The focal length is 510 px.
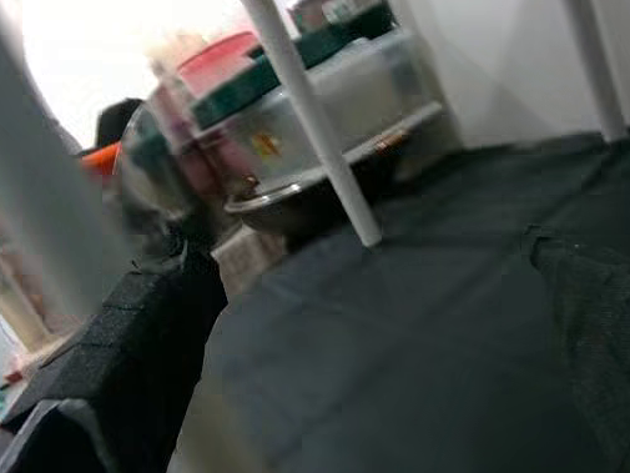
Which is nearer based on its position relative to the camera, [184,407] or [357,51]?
[184,407]

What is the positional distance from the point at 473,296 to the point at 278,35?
324 millimetres

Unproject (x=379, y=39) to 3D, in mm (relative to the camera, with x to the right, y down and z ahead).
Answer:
(96, -292, 740)

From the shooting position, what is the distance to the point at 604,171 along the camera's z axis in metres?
0.529

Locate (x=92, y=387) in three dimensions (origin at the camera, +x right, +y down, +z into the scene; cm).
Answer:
(-2.6, 1.8, 6.3)

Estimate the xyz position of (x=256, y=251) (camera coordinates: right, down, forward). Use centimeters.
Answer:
(-11.0, 2.8, 97.8)

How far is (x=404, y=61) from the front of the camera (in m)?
0.736

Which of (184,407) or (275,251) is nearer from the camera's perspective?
(184,407)

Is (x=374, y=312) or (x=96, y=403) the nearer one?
(x=96, y=403)

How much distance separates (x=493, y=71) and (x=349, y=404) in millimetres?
598

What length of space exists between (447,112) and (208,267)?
856mm

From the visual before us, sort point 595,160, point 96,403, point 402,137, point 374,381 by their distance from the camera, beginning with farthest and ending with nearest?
point 402,137 > point 595,160 > point 374,381 > point 96,403

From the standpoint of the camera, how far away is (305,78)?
1.832ft

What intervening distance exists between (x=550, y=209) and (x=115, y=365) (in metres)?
0.521

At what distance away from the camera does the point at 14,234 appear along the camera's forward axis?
4.41 inches

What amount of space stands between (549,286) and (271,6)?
0.491m

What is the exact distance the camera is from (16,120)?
0.116 m

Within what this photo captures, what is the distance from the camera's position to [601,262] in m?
0.077

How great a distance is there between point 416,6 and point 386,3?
6.9cm

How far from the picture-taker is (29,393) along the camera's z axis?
0.211 ft

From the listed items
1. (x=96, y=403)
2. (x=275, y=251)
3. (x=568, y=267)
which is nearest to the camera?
(x=96, y=403)

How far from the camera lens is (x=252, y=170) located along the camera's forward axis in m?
0.970

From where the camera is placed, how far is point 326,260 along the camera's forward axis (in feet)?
2.309
